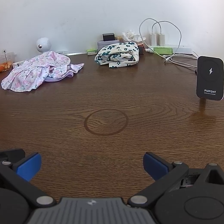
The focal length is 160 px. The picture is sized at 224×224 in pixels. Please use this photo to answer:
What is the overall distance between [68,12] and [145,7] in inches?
15.60

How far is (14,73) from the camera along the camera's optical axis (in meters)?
0.507

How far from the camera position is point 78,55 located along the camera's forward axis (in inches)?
31.01

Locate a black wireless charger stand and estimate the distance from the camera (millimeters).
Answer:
[210, 78], 284 millimeters

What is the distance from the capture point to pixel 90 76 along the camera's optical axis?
19.43 inches

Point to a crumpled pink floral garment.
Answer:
(40, 71)

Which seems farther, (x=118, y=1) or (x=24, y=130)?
(x=118, y=1)

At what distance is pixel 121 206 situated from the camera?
5.2 cm

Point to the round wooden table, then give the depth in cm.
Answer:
[93,102], 35.1 cm

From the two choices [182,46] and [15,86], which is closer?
[15,86]

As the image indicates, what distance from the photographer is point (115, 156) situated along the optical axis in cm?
21.8

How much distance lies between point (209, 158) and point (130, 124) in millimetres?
144

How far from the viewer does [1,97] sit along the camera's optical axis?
44.1 centimetres

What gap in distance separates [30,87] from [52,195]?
14.55 inches

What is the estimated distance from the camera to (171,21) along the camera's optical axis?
2.173 feet

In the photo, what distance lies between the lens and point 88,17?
713 mm

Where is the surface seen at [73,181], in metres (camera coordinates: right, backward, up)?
(-0.047, -0.186, -0.089)

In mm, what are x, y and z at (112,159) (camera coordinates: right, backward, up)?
(2, -214, -65)

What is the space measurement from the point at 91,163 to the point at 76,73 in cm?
38.9
